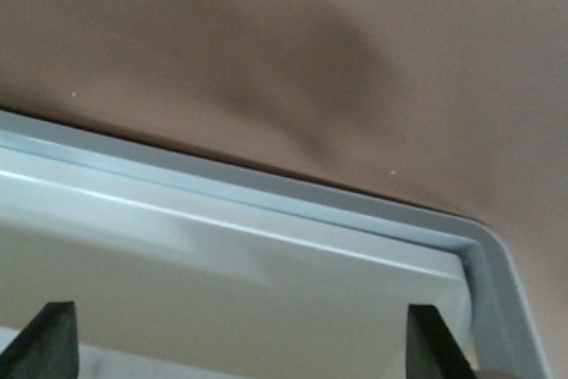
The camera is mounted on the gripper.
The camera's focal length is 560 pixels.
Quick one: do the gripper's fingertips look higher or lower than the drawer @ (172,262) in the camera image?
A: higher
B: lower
B
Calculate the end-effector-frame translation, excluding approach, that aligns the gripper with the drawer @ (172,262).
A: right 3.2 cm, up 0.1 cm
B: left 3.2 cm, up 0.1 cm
B
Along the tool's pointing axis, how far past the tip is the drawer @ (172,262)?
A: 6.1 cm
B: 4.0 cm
A
